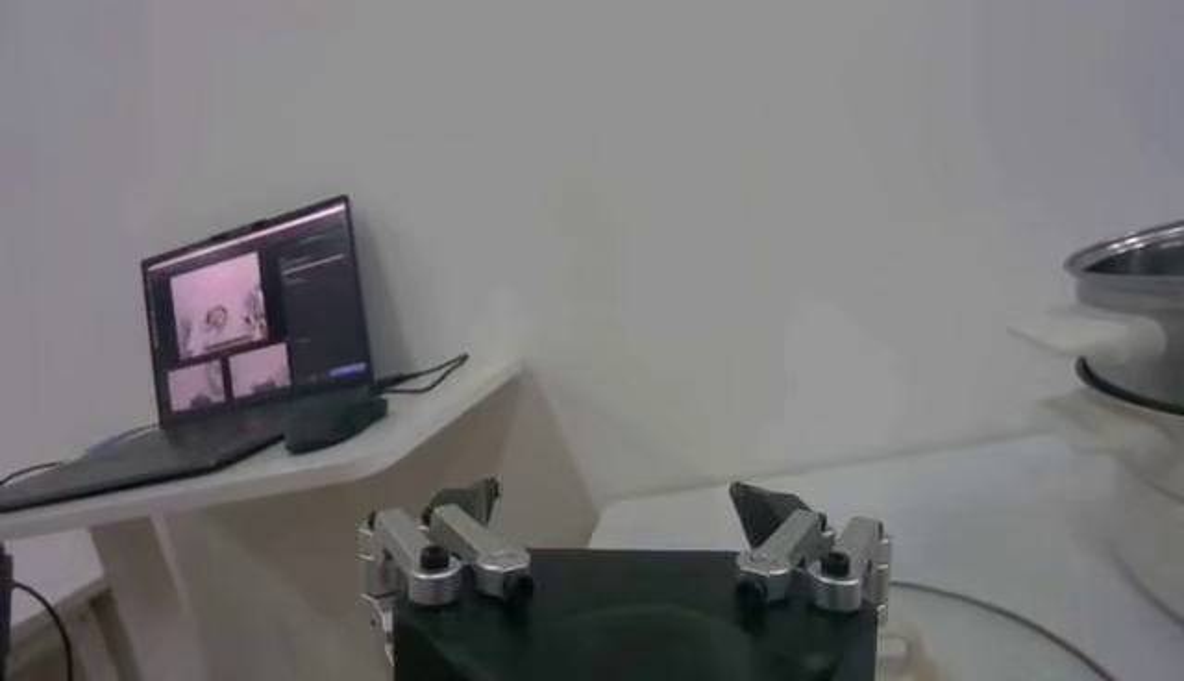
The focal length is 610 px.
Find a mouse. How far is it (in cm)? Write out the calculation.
Pixel: (330, 417)
Edges: (285, 434), (385, 400)
Apparent span = sqrt((385 - 285)^2 + (434 - 400)^2) = 106 px
Physical span ≈ 9.1 cm
Distance from the camera = focal length * physical span / apparent span = 610 * 9.1 / 106 = 52.4 cm
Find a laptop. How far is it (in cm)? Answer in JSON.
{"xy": [252, 295], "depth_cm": 79.4}
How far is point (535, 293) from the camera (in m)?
0.75
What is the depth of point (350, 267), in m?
0.76
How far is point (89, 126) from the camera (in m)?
0.85
